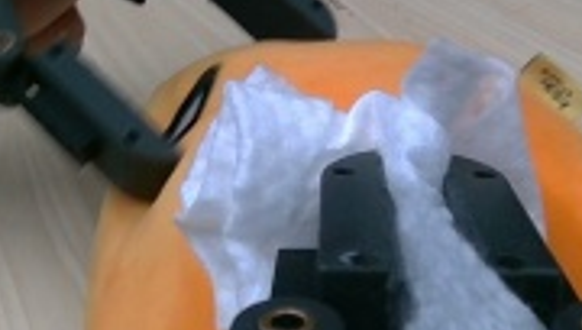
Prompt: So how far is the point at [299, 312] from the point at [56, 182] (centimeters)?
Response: 25.6 centimeters

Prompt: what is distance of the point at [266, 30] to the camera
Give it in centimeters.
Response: 19.8 centimeters

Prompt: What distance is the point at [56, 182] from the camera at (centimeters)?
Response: 30.6 centimeters

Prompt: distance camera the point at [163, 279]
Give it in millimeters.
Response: 115 millimeters

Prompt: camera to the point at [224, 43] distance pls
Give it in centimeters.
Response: 37.8 centimeters

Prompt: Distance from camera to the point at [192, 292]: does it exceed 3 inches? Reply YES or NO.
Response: YES

